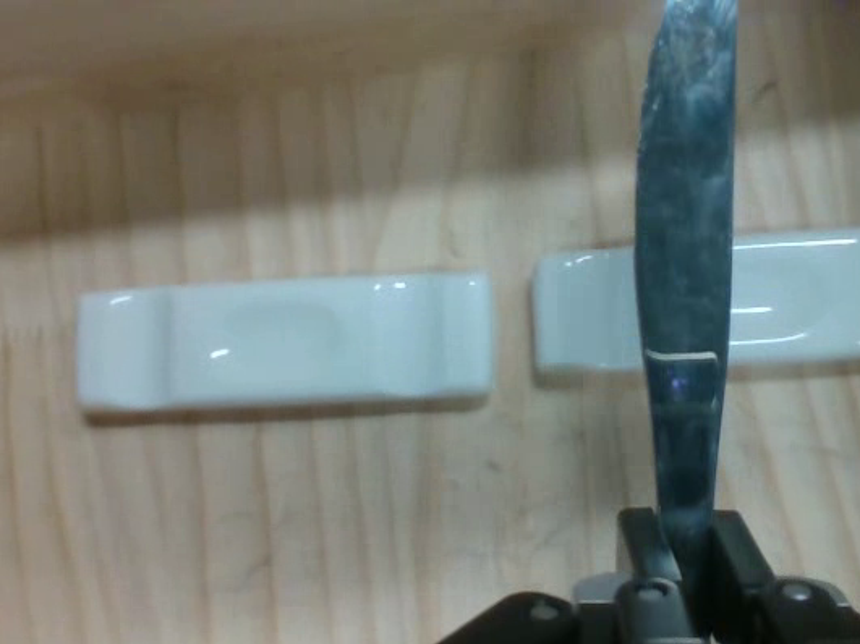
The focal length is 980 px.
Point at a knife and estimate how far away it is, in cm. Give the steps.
Position in the image: (685, 154)
Endpoints: (637, 293), (730, 295)
Size in pixels = sqrt((730 - 637)^2 + (295 - 293)^2) = 93 px
True size ≈ 1.6 cm
Distance = focal length * true size / size in pixels = 980 * 1.6 / 93 = 16.9 cm
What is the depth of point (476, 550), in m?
0.259
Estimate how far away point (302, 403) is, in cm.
26.3
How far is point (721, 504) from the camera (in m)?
0.254
